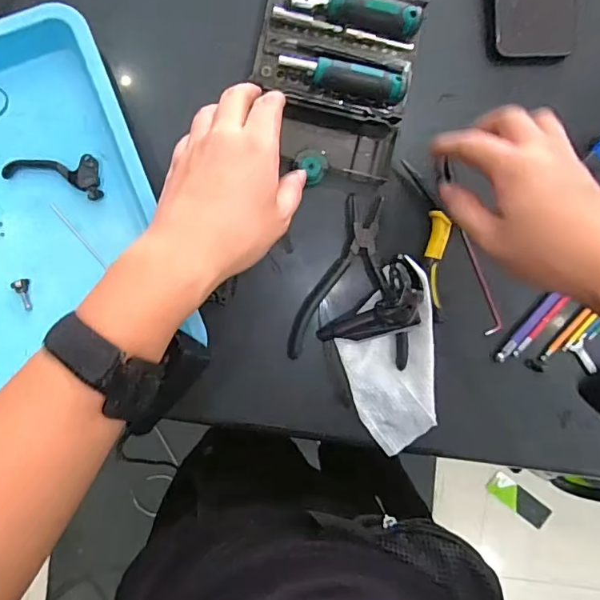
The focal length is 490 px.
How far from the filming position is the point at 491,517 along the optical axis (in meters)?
1.44

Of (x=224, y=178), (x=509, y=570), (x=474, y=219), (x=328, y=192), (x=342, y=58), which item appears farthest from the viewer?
(x=509, y=570)

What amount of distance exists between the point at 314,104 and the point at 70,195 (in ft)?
0.75

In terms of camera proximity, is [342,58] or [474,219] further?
[342,58]

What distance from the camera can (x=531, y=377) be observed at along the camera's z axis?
1.607 feet

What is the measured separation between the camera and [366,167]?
45.0 centimetres

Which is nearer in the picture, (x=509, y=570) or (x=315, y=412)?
(x=315, y=412)

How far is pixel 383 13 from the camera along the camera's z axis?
1.322 feet

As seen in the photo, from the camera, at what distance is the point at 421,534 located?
41.2 cm

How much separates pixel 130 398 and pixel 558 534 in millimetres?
1518

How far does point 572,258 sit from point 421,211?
0.594 ft

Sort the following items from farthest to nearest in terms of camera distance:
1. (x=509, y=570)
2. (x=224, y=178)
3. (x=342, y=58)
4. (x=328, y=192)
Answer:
1. (x=509, y=570)
2. (x=328, y=192)
3. (x=342, y=58)
4. (x=224, y=178)

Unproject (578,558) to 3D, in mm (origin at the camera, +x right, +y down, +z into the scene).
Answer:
(723, 678, 1384)

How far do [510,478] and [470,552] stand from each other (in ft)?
3.86

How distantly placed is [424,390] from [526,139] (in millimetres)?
232

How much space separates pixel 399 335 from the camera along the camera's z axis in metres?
0.46

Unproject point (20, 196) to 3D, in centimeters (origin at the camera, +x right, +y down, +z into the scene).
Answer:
(-25.0, -9.3, 41.1)

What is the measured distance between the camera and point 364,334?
17.19 inches

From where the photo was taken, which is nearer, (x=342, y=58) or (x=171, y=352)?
(x=171, y=352)

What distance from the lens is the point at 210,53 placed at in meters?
0.91

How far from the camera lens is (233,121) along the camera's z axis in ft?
1.02

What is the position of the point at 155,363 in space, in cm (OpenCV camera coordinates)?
(-8.1, 3.5, 26.8)
